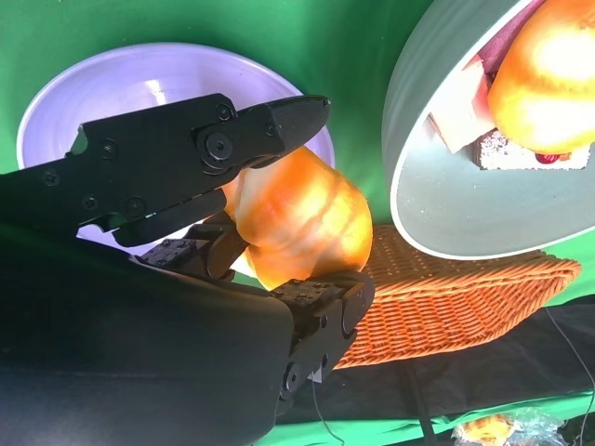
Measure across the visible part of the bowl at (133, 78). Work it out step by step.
Actual size: about 12.2 cm
Edge pixels: (20, 121), (251, 60)
Apparent size = sqrt((251 - 20)^2 + (121 - 60)^2) = 239 px
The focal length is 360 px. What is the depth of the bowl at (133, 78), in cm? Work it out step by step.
Distance = focal length * actual size / apparent size = 360 * 12.2 / 239 = 18.4 cm
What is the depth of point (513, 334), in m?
0.915
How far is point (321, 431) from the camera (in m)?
0.796
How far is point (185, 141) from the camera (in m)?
0.078
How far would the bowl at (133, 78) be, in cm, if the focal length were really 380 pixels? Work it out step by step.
Distance = focal length * actual size / apparent size = 380 * 12.2 / 239 = 19.4 cm
